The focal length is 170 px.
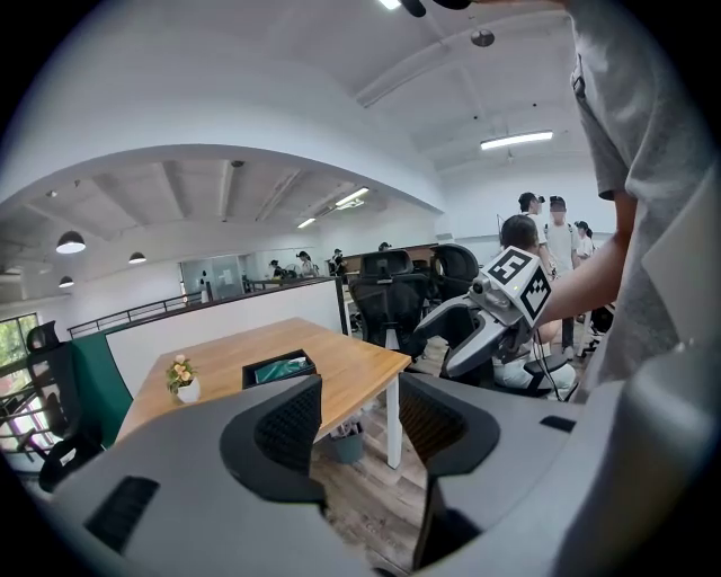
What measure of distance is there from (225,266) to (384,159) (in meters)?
5.46

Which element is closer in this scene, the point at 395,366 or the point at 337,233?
the point at 395,366

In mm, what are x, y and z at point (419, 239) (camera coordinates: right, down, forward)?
(1533, -1285, 4172)

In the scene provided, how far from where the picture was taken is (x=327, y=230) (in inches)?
218.58

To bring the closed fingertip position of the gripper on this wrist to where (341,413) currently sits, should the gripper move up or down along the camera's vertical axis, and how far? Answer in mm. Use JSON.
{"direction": "down", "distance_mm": 257}

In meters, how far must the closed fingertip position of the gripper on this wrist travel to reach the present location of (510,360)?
0.26

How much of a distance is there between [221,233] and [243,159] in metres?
4.86

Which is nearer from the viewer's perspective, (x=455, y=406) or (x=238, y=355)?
(x=455, y=406)

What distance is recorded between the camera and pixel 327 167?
154.3 centimetres

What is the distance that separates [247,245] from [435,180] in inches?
230.47

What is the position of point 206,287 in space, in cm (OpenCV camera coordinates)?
(-484.1, -3.7, 430.4)

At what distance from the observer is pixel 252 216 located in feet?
16.65

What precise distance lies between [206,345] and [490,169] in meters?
5.10

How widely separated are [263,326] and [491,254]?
14.000 feet

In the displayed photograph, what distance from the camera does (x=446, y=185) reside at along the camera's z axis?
3440mm

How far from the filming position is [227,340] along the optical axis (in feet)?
2.86

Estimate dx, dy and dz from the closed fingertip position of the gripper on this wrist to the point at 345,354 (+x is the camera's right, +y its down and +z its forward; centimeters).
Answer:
(-6.9, 21.5, 56.0)

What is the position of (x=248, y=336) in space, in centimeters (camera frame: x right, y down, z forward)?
(-70.2, 29.7, 93.8)

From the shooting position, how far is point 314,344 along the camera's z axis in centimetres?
79.3

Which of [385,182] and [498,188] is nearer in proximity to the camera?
[385,182]

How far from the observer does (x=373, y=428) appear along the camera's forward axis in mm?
978

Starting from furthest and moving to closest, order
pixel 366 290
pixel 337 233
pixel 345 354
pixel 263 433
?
1. pixel 337 233
2. pixel 366 290
3. pixel 345 354
4. pixel 263 433

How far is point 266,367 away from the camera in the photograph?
0.44 m

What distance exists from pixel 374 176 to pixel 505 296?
230.3 centimetres

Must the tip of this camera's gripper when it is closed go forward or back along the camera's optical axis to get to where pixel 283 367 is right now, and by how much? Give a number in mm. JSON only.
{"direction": "forward", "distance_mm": 333}

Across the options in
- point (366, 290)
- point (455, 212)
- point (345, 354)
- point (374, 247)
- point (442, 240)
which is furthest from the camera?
point (374, 247)

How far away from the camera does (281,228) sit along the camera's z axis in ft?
17.94
